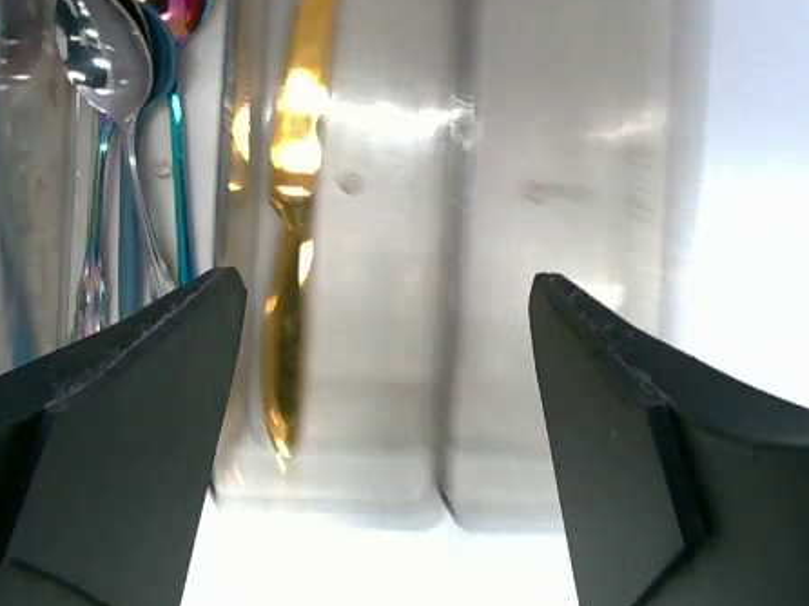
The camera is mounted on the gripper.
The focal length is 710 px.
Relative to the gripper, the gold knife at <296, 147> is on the left.
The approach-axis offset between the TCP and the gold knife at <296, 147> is 0.13 m.
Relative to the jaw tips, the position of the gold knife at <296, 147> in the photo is higher.
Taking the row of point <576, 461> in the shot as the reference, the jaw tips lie above it.
